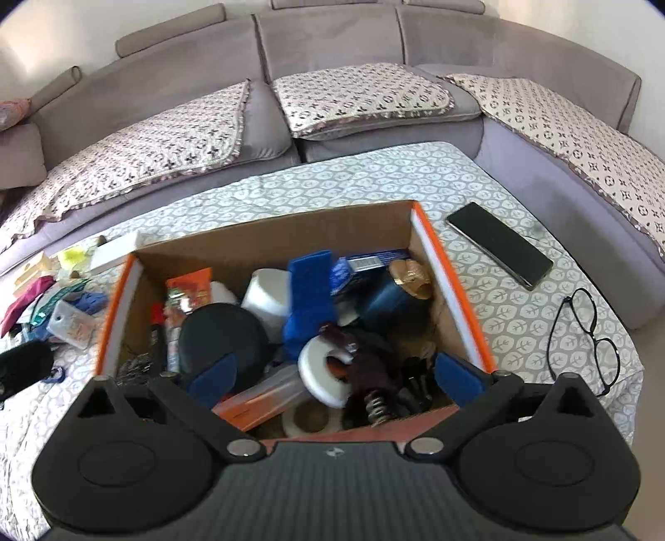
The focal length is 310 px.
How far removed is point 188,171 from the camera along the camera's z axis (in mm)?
785

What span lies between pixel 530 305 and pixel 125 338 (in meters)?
0.426

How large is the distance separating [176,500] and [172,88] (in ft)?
5.362

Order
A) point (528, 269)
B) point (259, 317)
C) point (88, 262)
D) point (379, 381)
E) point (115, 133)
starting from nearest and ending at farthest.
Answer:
1. point (379, 381)
2. point (259, 317)
3. point (528, 269)
4. point (88, 262)
5. point (115, 133)

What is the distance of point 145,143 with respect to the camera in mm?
846

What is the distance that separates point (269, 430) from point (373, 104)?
37.39 inches

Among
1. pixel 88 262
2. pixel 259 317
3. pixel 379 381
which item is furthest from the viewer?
pixel 88 262

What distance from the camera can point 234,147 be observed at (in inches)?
31.11

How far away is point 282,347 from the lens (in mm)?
237

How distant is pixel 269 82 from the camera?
4.014 feet

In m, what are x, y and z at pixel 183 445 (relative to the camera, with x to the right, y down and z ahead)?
(-0.032, 0.033, 0.052)

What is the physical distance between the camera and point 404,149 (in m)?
0.537

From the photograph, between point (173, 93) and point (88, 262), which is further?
point (173, 93)

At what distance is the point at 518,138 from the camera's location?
33.97 inches

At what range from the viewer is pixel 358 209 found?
27.5 centimetres

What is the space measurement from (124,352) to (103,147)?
4.264 feet

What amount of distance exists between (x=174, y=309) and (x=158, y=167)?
0.720 meters

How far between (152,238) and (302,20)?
53.73 inches

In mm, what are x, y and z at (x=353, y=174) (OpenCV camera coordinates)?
(25, -183, 494)

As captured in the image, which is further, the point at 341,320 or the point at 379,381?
the point at 341,320

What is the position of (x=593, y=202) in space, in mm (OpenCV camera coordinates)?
(751, -243, 659)

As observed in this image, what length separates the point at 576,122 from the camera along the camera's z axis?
2.640 ft
